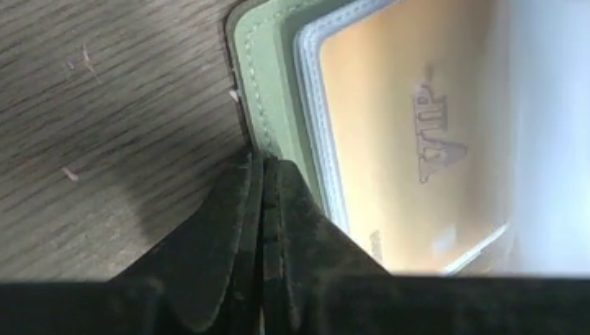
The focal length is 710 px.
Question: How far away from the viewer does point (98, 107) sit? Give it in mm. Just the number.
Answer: 124

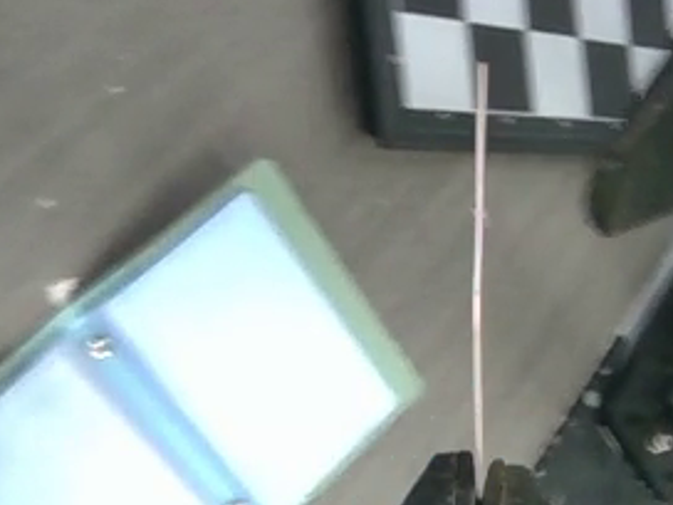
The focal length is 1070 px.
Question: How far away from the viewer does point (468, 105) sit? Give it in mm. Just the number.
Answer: 425

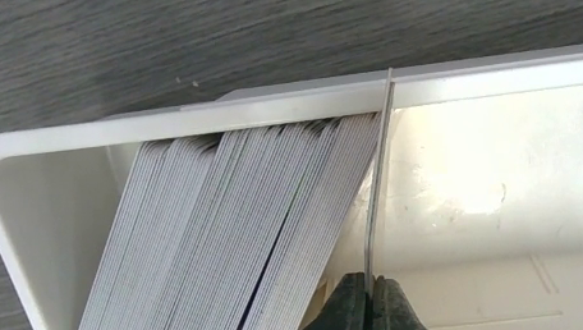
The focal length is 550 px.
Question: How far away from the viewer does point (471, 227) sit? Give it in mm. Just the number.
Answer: 219

